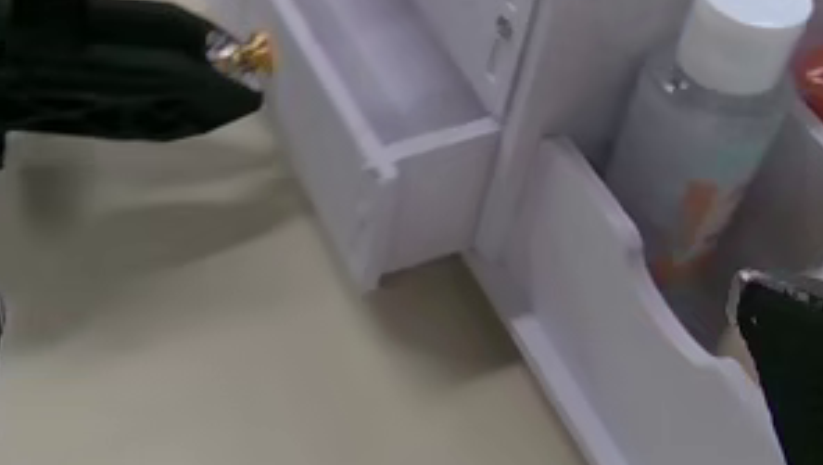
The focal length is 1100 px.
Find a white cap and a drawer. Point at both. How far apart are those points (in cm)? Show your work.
White cap: pixel (752, 12), depth ≈ 22.3 cm
Drawer: pixel (348, 34), depth ≈ 34.4 cm
Difference across the image ≈ 7.6 cm
Depth difference = 34.4 - 22.3 = 12.1 cm
Total distance = √(difference across the image² + depth difference²) = √(7.6² + 12.1²) = 14.3 cm
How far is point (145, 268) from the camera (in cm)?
31.7
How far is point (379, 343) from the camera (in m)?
0.304
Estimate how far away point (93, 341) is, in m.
0.300
